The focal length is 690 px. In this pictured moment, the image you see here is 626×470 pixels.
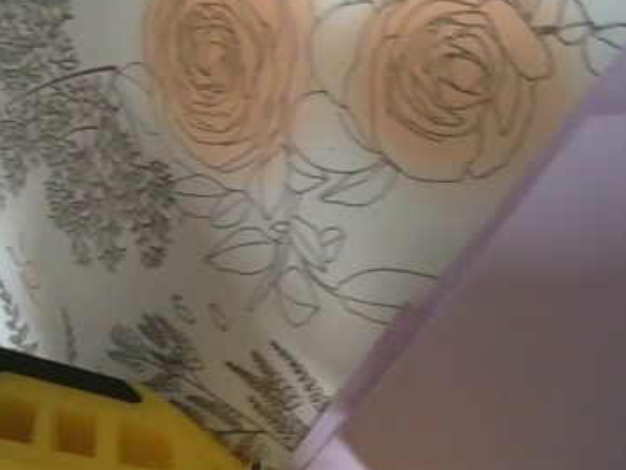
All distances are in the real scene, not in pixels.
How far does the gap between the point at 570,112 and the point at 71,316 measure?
0.410 feet

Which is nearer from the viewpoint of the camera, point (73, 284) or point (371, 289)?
point (371, 289)

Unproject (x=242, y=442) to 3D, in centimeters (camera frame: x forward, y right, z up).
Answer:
(12.9, -1.4, -3.9)

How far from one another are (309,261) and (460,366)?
28 millimetres

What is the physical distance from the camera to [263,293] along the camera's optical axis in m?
0.118

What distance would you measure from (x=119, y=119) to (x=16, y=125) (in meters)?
0.044

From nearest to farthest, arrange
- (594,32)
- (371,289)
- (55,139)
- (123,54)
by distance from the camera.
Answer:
(594,32) → (371,289) → (123,54) → (55,139)

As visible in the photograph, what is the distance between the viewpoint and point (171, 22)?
120 mm

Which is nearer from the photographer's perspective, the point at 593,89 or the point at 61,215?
the point at 593,89

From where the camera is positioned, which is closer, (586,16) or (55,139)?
(586,16)

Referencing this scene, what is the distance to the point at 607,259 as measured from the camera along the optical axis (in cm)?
8.0

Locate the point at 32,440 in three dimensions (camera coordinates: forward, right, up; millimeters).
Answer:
(108, -45, -33)

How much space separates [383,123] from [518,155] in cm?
1.9

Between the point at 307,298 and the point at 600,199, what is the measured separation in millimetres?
47

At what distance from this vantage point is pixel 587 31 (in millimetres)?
77

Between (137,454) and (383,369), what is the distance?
5.1cm

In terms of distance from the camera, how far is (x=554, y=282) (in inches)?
3.34

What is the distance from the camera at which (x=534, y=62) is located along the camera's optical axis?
8.1 centimetres

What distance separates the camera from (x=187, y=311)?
132 millimetres

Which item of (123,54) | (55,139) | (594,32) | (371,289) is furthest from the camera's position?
(55,139)

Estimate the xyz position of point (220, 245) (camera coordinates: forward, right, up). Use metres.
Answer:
(0.122, -0.017, -0.002)

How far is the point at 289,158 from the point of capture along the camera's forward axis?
10.8 centimetres

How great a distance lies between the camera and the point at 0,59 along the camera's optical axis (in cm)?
16.2
